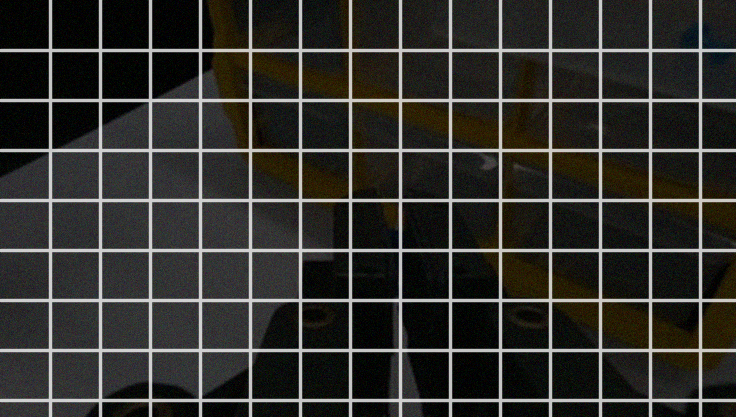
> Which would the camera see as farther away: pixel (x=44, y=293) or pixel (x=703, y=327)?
pixel (x=44, y=293)
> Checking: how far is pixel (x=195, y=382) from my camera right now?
roughly 321mm
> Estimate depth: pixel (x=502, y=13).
roughly 173mm
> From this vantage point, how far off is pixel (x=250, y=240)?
roughly 418mm
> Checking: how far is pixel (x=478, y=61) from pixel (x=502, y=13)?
roughly 122mm
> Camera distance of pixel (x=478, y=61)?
roughly 292mm
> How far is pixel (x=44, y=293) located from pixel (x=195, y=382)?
roughly 158mm
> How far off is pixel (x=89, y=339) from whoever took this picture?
roughly 350mm
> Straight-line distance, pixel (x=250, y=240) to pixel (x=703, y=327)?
roughly 306mm
